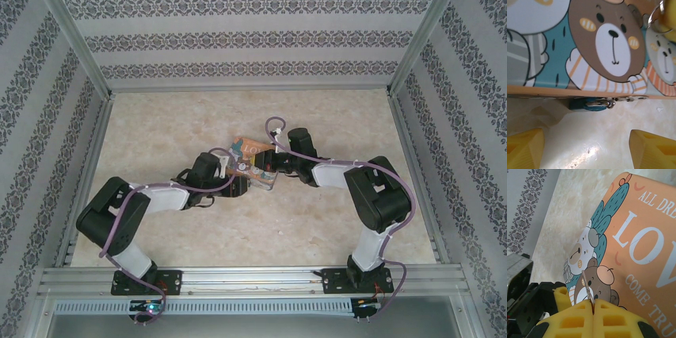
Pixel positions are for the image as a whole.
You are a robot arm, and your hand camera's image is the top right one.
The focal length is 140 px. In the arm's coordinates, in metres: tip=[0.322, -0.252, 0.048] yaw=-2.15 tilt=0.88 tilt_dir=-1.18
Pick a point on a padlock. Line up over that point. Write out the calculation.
Padlock: at (587, 104)
Going straight down, the gripper lands at: (564, 131)
Offset right in the picture ≈ 0.000 m
Offset up in the picture ≈ 0.022 m
Picture right, in the arm's axes = (cos(yaw), sin(yaw)) = (cos(-2.15), sin(-2.15)) = (-0.547, -0.837)
Picture up, in the arm's axes = (-sin(yaw), cos(yaw)) = (0.837, -0.547)
Move = offset right × picture right + offset up × picture up = 0.000 × (-0.547, -0.837) + 0.022 × (0.837, -0.547) = (0.018, -0.012) m
New position = tip + move = (0.322, -0.252) + (0.018, -0.012) = (0.340, -0.264) m
Distance to move = √(0.018² + (-0.012)²) = 0.022 m
Lined up to begin with (within 0.02 m)? 0.022 ≥ 0.02, so no
